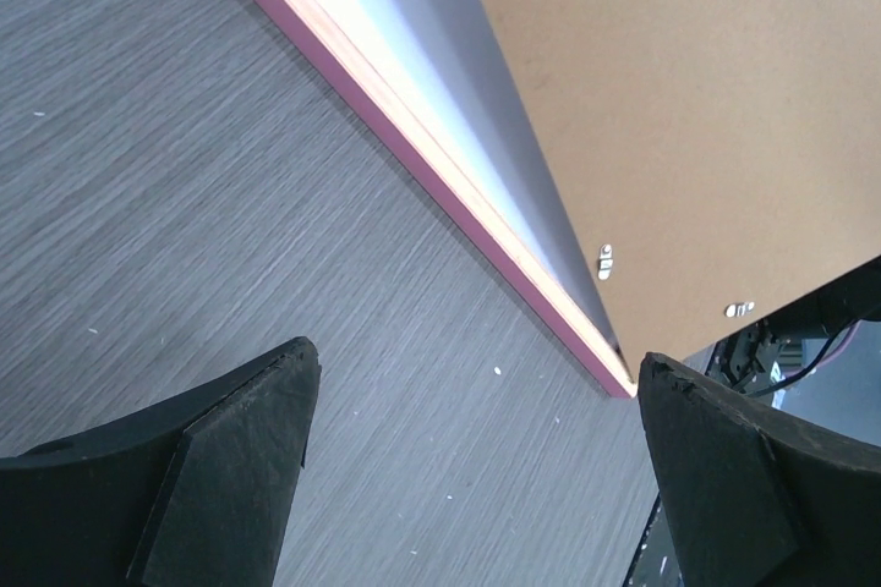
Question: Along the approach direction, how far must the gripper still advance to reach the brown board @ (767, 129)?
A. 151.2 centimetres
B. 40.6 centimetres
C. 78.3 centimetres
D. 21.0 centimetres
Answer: D. 21.0 centimetres

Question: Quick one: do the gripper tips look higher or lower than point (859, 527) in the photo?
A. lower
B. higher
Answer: B. higher

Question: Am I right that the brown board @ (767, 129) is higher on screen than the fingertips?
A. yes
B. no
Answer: A. yes

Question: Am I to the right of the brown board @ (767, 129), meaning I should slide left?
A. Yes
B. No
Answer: B. No

